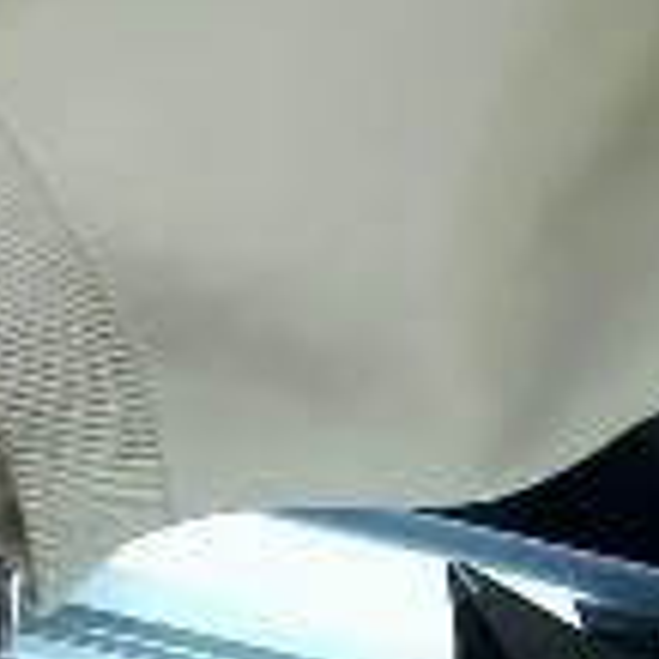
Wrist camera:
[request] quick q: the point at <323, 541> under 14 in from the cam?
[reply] Yes
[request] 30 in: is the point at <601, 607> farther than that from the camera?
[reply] No
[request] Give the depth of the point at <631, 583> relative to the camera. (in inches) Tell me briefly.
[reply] Somewhere near 10.8 in.
